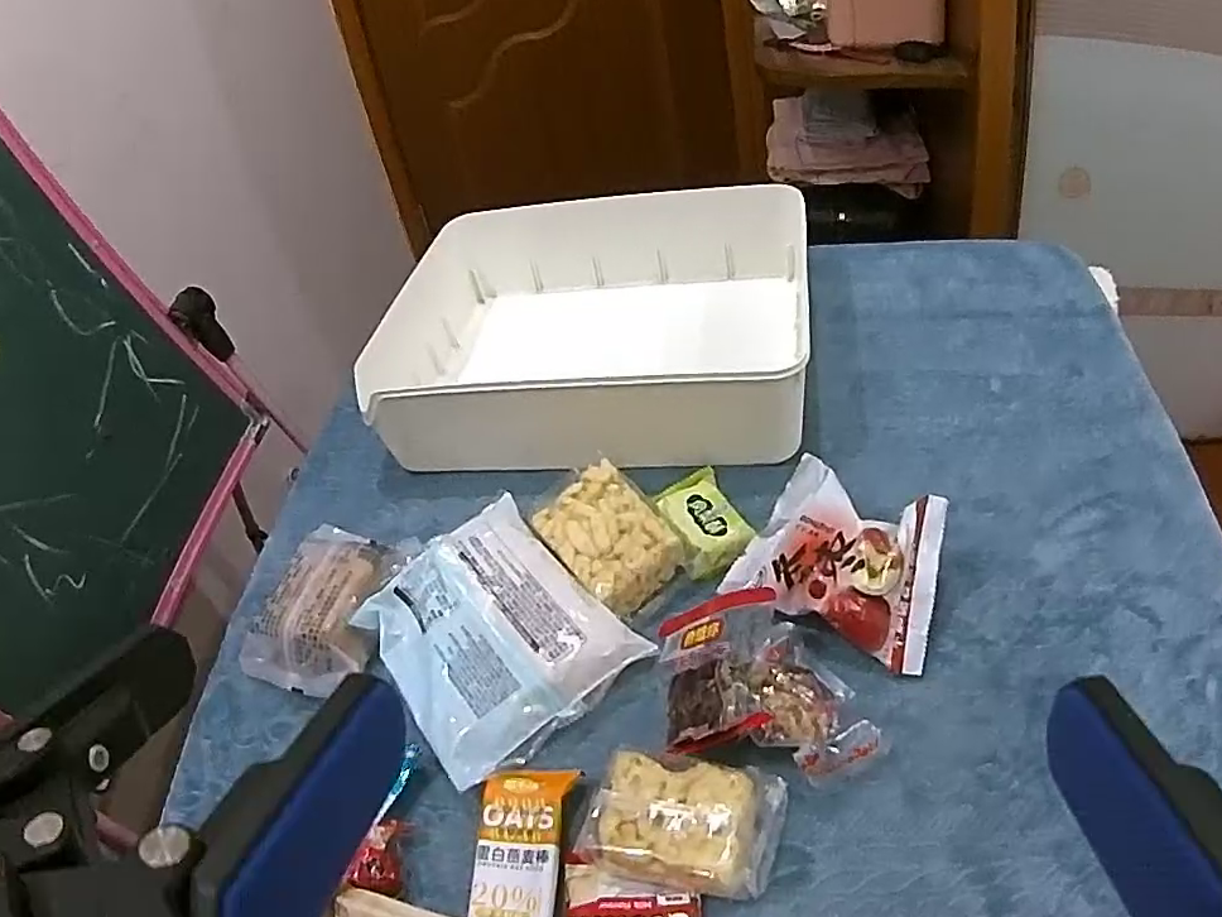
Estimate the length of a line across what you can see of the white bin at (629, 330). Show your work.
Physical size ≈ 33.7 cm
Edge pixels: (373, 336), (808, 322)
Size in pixels = √((808 - 373)² + (336 - 322)²) = 435 px
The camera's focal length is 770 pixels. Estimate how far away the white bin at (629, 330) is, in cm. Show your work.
Distance from the camera = focal length × physical size / size in pixels = 770 × 33.7 / 435 = 59.7 cm
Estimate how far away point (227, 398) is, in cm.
79.0
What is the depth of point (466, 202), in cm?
175.2
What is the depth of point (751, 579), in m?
0.42
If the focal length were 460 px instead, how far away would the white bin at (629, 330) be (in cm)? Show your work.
Distance from the camera = focal length × physical size / size in pixels = 460 × 33.7 / 435 = 35.6 cm
